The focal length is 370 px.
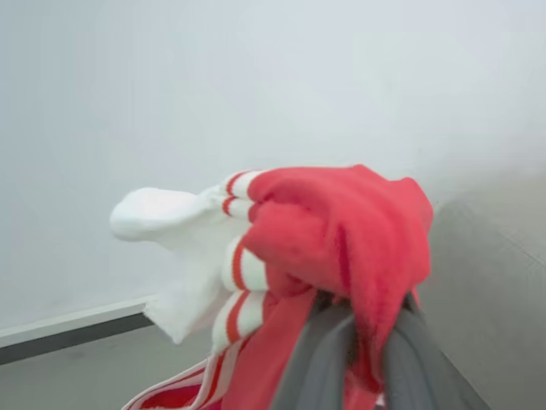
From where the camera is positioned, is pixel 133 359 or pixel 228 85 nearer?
pixel 228 85

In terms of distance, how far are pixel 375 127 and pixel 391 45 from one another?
0.146 m

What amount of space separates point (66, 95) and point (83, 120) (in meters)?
0.033

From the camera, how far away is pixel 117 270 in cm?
65.6

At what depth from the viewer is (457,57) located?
67.2 centimetres

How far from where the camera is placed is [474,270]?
1.544 ft

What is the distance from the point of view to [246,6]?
0.518 meters

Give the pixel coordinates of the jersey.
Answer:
(337, 233)

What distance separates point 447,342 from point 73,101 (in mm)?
604

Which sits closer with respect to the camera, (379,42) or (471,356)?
(471,356)

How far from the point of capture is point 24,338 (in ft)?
2.113

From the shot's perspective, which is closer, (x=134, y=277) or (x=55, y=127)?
(x=55, y=127)

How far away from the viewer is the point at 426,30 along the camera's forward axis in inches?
24.45

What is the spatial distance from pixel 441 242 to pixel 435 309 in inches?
4.28

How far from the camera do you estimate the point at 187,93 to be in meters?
0.551

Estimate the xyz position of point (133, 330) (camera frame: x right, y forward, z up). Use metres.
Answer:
(-0.249, 0.725, -0.230)

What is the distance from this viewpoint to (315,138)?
657 mm

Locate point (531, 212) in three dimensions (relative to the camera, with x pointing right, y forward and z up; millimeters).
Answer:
(370, 473, -9)
